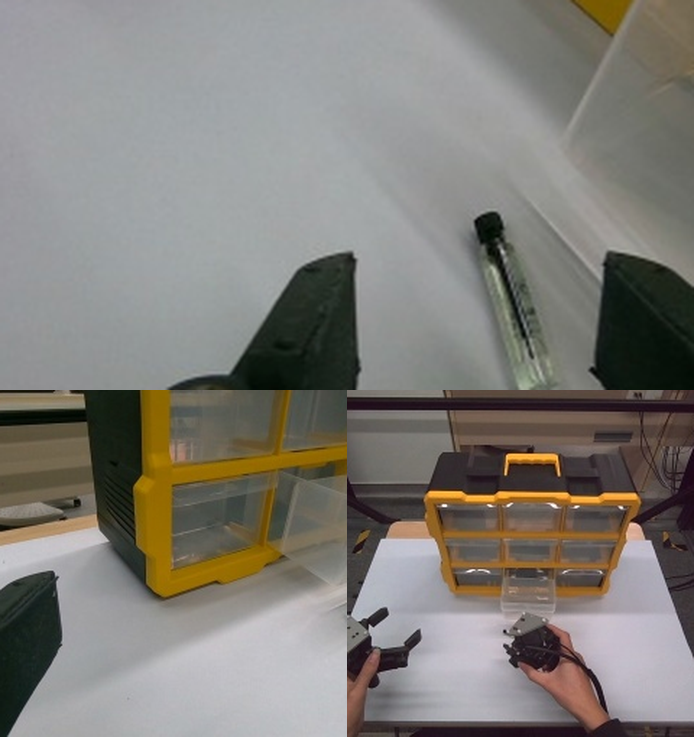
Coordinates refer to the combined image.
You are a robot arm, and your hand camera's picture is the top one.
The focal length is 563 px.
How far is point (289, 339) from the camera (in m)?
0.073
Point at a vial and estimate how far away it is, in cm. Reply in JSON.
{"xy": [514, 306], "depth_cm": 15.5}
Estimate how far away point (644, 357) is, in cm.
8.6
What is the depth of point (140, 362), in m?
0.136
